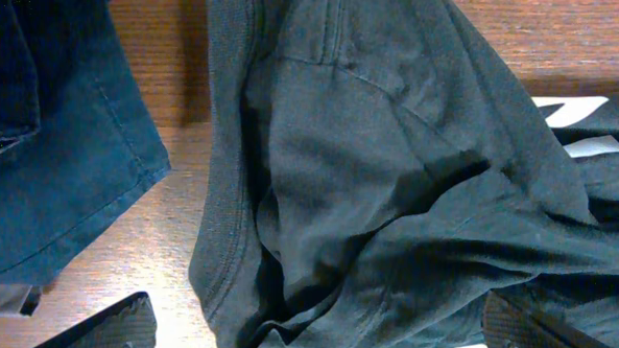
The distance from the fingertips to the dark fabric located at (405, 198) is 3.6 inches.
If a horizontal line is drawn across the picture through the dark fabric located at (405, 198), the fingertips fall below it.
